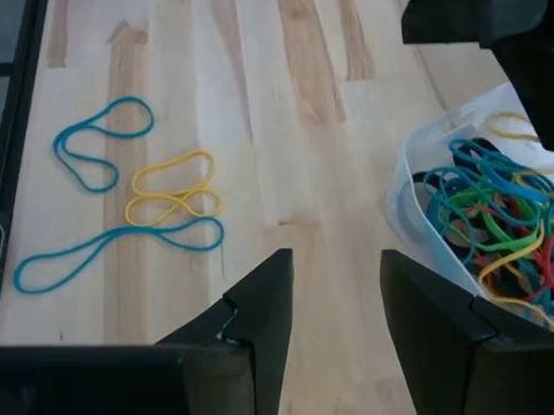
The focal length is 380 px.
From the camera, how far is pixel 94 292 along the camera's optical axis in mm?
275

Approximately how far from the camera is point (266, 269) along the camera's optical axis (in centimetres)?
9.0

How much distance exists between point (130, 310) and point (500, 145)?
1.126 ft

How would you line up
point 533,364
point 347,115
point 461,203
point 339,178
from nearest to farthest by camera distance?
point 533,364, point 461,203, point 339,178, point 347,115

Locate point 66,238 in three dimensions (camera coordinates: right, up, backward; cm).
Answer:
(-15.5, -2.3, -29.1)

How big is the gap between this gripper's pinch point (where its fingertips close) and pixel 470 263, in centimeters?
19.0

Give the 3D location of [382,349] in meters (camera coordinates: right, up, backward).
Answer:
(0.075, -0.100, -0.259)

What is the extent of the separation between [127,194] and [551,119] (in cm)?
29.7

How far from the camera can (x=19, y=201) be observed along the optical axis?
0.303 m

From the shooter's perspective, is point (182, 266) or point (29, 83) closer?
point (182, 266)

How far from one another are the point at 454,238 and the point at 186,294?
19.6cm

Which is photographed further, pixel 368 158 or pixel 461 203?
pixel 368 158

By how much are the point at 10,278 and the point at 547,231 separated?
37.1 cm

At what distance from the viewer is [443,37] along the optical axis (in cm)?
15.5

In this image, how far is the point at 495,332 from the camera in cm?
6.0

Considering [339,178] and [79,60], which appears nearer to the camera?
[339,178]

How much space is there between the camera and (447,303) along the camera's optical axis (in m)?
0.071

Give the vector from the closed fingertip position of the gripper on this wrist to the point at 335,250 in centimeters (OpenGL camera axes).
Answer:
(2.5, -1.6, -18.2)

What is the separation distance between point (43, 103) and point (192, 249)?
0.193 metres

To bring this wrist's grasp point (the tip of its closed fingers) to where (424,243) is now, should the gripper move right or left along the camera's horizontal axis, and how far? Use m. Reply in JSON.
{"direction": "right", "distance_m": 0.093}

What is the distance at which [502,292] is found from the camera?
265mm

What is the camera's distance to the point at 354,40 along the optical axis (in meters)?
0.388

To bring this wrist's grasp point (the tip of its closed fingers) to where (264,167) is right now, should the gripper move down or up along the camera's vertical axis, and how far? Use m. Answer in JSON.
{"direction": "up", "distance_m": 0.051}

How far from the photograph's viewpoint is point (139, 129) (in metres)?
0.333

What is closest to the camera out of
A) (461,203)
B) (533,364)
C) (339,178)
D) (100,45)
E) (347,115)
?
(533,364)

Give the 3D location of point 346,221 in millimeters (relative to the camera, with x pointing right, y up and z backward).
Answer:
(57, -12, -300)

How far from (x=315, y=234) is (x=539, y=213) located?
160 mm
